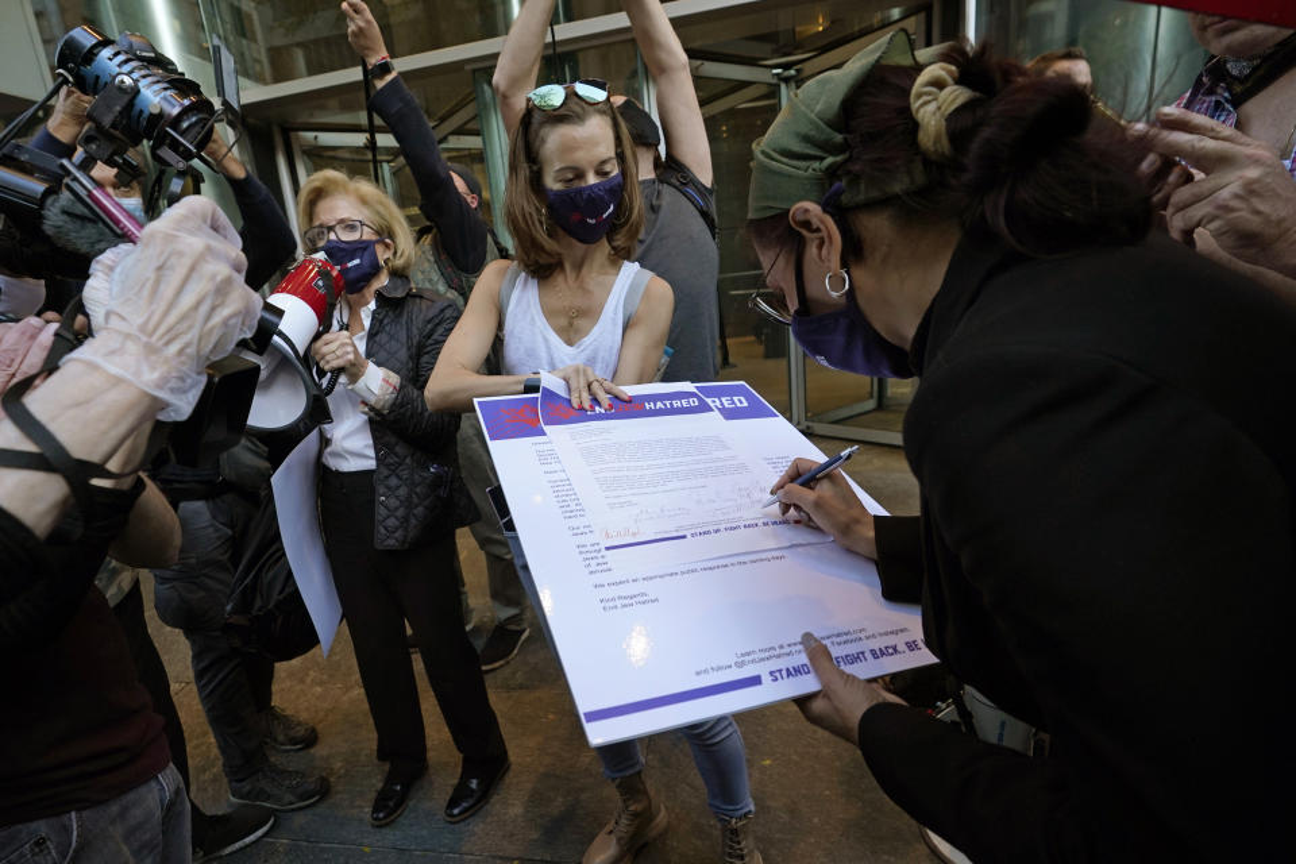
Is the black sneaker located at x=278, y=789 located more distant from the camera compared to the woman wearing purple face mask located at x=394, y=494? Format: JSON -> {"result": true}
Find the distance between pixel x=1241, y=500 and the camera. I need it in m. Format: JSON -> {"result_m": 0.72}
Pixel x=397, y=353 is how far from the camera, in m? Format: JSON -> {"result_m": 1.90}
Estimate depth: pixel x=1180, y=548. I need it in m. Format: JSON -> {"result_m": 0.71}
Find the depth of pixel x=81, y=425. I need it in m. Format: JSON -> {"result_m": 0.82}
